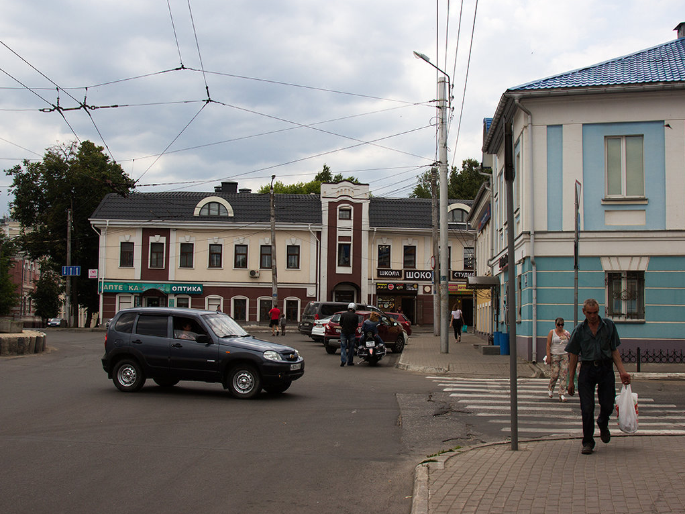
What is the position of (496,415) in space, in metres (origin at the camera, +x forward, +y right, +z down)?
(11.85, 2.65, 2.72)

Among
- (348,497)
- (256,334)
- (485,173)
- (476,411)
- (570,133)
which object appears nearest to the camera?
(348,497)

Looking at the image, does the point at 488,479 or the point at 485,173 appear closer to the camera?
the point at 488,479

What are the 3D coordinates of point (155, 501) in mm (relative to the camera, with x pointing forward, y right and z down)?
(6434, -1723, 2260)

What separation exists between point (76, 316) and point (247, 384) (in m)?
46.1

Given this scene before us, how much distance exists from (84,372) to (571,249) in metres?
14.1

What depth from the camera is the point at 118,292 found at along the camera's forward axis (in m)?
50.7

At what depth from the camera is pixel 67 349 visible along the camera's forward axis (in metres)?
25.7

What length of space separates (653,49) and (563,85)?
5768mm

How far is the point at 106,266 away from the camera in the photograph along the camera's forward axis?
5074cm

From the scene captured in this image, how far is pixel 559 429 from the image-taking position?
1039cm

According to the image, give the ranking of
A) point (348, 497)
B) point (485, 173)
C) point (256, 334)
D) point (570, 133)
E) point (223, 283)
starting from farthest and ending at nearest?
point (223, 283) > point (256, 334) > point (485, 173) > point (570, 133) > point (348, 497)

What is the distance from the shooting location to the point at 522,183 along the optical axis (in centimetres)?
2139

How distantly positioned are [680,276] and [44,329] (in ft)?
127

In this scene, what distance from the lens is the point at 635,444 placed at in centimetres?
847

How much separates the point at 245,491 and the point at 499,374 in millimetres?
12974

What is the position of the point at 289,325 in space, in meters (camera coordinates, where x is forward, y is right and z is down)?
(49.31, -3.77, 4.85)

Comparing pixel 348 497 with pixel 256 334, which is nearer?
pixel 348 497

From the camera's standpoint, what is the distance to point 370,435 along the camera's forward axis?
993cm

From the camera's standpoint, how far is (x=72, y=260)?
57.1 meters

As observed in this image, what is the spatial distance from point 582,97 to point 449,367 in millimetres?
9010

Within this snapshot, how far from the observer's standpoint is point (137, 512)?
6.10 m

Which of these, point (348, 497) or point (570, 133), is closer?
point (348, 497)
